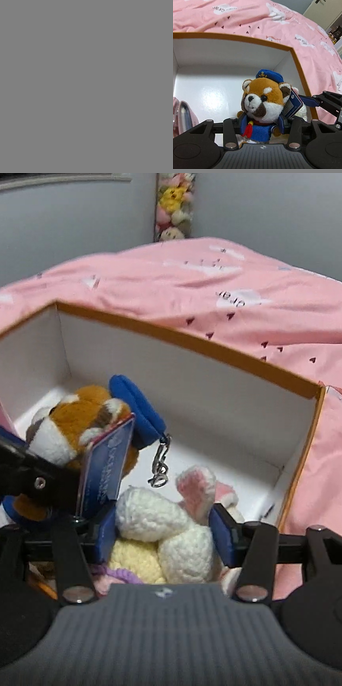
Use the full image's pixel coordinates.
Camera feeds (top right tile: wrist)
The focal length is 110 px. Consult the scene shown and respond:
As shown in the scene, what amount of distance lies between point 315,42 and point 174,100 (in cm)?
86.8

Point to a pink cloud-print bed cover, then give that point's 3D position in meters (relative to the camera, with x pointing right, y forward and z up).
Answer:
(248,16), at (-0.047, 0.426, 0.315)

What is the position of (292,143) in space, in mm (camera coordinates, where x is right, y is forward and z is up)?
(23, 60, -38)

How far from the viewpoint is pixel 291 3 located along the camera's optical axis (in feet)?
4.948

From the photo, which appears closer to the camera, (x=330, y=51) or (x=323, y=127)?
(x=323, y=127)

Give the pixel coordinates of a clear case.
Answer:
(177, 114)

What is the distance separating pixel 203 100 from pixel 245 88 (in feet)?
0.461

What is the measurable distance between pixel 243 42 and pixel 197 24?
218 mm

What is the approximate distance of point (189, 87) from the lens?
228 mm

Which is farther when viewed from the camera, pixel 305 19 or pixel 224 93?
pixel 305 19

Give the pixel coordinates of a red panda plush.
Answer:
(263, 98)

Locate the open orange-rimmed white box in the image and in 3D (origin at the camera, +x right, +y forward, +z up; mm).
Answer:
(233, 37), at (-50, 205, 96)

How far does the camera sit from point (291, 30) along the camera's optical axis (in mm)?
618

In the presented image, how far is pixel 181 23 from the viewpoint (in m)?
0.238

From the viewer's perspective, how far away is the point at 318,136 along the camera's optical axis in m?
0.061

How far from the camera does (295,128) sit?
0.272 ft

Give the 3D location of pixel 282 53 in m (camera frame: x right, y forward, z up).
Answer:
(0.066, 0.279, 0.085)

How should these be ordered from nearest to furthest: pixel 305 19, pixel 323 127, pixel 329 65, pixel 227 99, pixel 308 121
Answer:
pixel 323 127 < pixel 308 121 < pixel 227 99 < pixel 329 65 < pixel 305 19

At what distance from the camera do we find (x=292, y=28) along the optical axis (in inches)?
25.52

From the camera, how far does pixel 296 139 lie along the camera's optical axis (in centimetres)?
6.4

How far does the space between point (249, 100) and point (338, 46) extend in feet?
11.598
